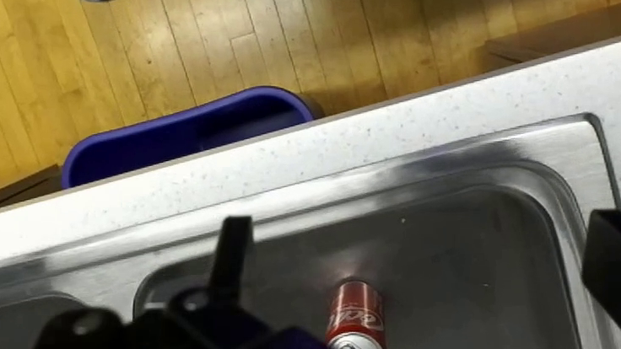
Query: need distance the blue bin at (180, 132) to the surface at (59, 164)
A rough figure will do.
Result: Around 0.5 m.
Query: Which one's further back, the blue bin at (180, 132) or the surface at (406, 51)?
Result: The more distant is the surface at (406, 51).
Query: Work out which of the surface at (233, 24) and the surface at (389, 295) is closer to the camera.
Result: The surface at (389, 295) is closer.
Query: distance camera the surface at (38, 24)
A rough figure will do.
Result: The camera is 1.3 m from the surface at (38, 24).
